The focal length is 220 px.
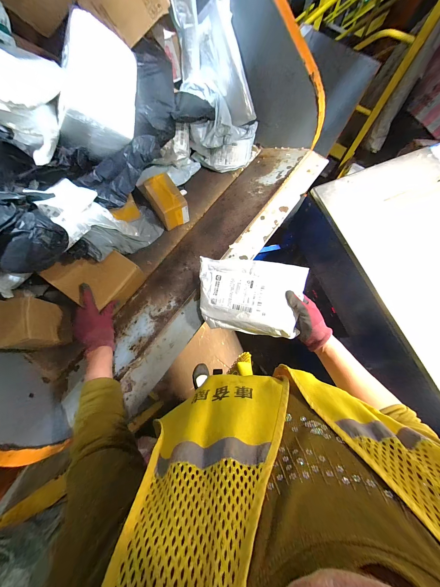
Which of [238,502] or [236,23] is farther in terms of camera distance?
[236,23]

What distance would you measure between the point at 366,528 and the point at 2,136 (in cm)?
71.5

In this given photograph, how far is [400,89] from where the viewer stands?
1.185 meters

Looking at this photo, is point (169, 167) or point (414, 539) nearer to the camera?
point (414, 539)

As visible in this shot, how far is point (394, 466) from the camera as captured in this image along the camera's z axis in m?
0.203

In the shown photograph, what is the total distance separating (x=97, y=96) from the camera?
494 millimetres

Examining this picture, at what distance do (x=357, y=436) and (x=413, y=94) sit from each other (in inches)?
94.10

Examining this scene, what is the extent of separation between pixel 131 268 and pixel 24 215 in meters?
0.218

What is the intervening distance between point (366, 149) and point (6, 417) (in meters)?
2.122

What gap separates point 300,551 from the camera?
152mm

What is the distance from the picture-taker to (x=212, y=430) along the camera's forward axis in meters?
0.265

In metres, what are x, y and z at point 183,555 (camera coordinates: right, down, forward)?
(-0.028, 0.200, 0.166)

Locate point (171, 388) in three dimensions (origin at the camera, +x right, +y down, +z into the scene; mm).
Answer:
(-272, 533, 1213)

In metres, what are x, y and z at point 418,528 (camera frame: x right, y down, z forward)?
(0.146, 0.173, 0.159)

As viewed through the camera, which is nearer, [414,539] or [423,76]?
[414,539]

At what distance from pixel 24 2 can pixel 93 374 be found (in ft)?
2.476

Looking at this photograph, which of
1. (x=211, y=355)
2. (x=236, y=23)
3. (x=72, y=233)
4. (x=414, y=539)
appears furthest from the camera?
(x=211, y=355)

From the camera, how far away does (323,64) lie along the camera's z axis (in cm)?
109.6

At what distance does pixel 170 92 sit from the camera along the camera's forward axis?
22.26 inches

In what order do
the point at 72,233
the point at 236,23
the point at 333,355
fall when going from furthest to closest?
1. the point at 236,23
2. the point at 72,233
3. the point at 333,355

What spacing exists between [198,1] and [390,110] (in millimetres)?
1334

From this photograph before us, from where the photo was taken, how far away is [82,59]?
1.478 ft

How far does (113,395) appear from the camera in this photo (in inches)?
16.83
